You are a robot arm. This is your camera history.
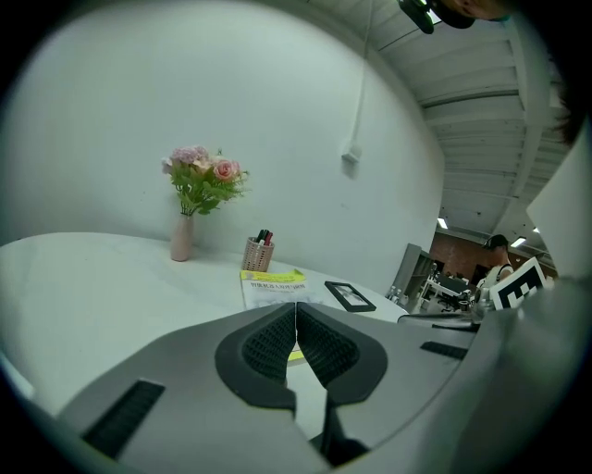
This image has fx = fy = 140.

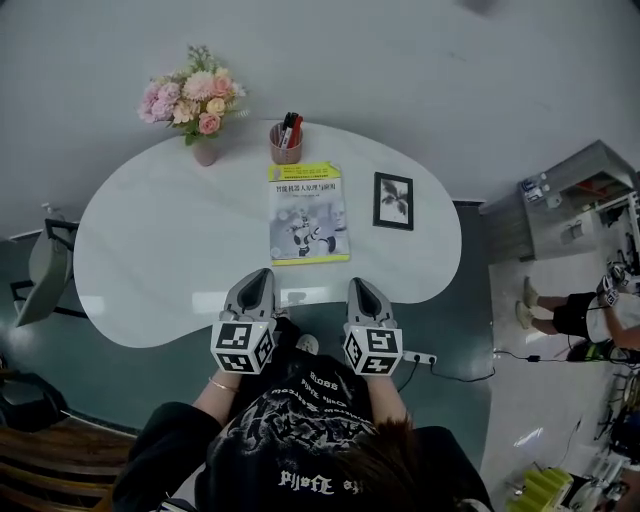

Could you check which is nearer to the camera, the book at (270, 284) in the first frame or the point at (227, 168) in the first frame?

the point at (227, 168) in the first frame

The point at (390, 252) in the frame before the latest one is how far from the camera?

102.4 cm

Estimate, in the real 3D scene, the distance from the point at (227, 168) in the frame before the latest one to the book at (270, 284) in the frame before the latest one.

29.8 cm

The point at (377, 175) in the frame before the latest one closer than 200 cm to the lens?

yep

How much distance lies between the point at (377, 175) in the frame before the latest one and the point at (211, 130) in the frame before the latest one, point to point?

90.7 cm

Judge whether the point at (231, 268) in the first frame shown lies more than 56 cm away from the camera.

nope

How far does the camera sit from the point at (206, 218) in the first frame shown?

45.1 cm

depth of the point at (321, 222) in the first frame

65.7 cm

